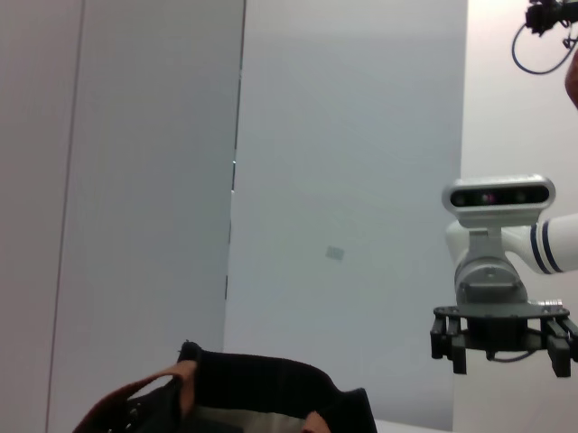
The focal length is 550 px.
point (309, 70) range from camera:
1050 millimetres
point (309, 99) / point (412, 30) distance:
223 millimetres
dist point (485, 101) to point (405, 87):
145 millimetres
